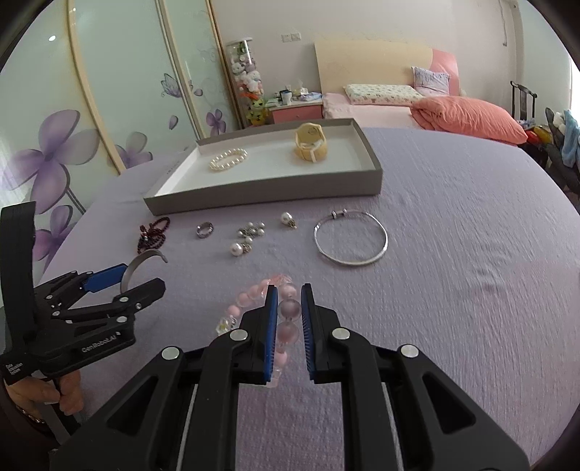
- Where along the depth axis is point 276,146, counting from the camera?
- 38.5 centimetres
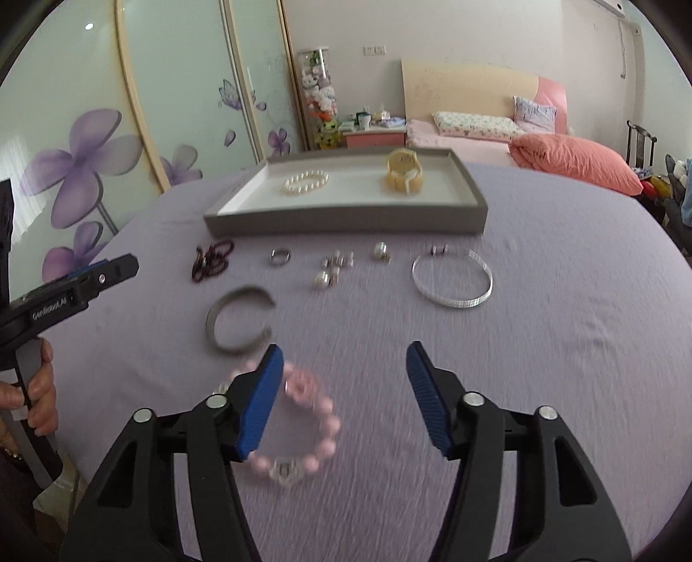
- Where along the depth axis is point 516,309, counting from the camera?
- 18.3 centimetres
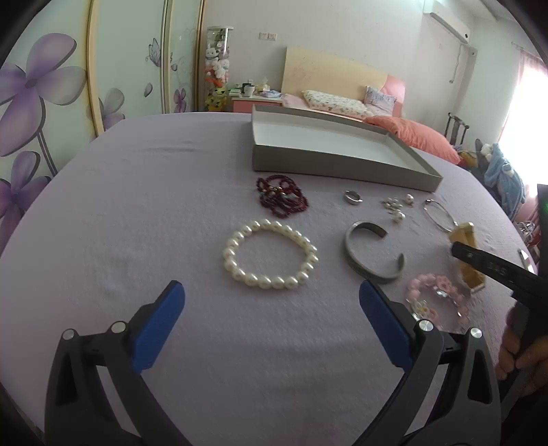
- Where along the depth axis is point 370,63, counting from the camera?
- 166.9 centimetres
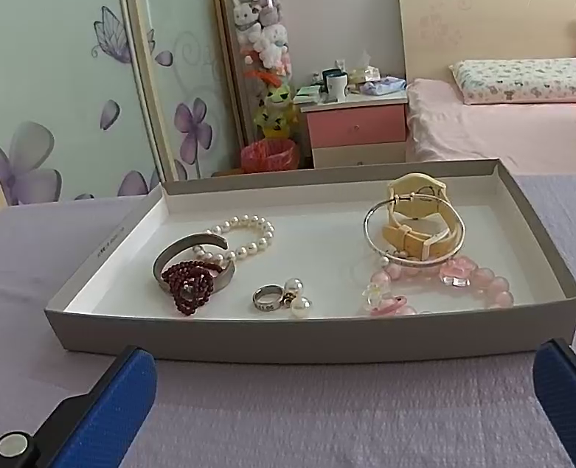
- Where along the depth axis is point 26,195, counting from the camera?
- 98.4 centimetres
